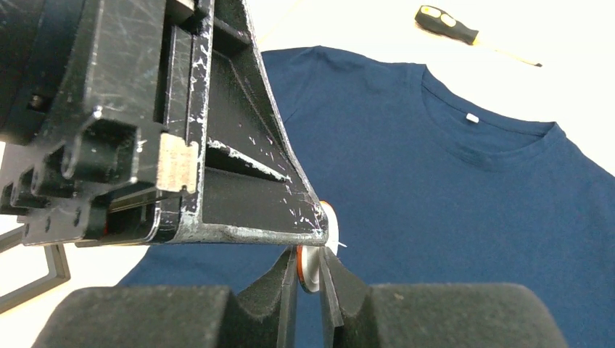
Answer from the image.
Point column 222, row 217 sits 9 cm from the camera.
The vector from point column 263, row 114 to point column 222, row 217 has a length of 4 cm.
From the lens, point column 581, row 28 is about 49 cm away.
Between point column 318, row 280 and point column 263, row 114, the nearer to the camera turns out to be point column 263, row 114.
